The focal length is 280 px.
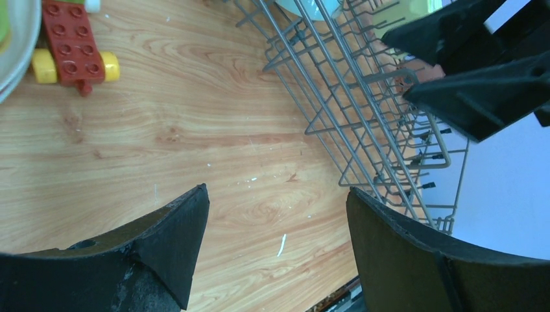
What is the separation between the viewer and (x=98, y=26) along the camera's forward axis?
270 millimetres

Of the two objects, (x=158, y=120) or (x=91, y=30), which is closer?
(x=91, y=30)

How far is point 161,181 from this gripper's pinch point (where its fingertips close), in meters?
0.19

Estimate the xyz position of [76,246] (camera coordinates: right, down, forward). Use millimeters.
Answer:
(-55, 24, 74)

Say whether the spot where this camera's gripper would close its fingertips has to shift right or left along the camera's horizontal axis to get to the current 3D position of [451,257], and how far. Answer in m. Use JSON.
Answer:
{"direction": "right", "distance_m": 0.039}

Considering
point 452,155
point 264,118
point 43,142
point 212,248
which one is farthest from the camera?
point 452,155

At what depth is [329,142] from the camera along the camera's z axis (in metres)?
0.51

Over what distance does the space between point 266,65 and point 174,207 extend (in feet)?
1.11

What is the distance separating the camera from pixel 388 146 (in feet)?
2.18

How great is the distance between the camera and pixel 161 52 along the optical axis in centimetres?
31.1

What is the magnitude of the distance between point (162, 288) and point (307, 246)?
37.5 centimetres

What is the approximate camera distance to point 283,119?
1.425 feet

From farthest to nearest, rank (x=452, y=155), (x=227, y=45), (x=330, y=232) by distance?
(x=452, y=155) → (x=330, y=232) → (x=227, y=45)

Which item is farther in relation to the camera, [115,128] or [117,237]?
[115,128]

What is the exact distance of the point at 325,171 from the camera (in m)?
0.49

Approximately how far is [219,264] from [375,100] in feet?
1.59

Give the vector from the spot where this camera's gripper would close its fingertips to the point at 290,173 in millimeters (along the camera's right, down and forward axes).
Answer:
(17, 5, 282)

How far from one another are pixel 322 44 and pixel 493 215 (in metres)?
0.71

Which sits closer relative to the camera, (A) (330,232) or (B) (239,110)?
(B) (239,110)

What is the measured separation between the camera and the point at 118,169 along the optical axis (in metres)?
0.27

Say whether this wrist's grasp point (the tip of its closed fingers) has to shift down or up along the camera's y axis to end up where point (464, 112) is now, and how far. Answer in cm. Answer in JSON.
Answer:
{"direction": "up", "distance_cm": 5.3}

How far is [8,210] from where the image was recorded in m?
0.21

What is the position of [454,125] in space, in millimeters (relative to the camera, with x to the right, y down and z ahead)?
(142, -27, 225)

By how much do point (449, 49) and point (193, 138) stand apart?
28.1cm

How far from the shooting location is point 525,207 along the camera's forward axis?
26.61 inches

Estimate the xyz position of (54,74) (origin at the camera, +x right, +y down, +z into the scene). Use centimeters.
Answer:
(-18.3, -6.8, 22.4)

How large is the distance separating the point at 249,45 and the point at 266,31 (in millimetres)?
47
